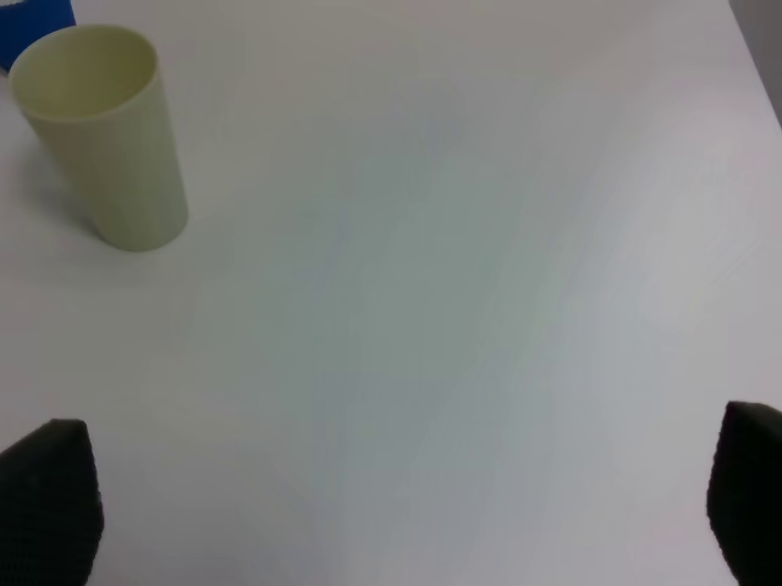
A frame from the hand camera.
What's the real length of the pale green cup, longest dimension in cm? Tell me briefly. I'd guess 12.6 cm.
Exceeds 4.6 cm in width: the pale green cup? yes
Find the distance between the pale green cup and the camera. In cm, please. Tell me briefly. About 40.1 cm.
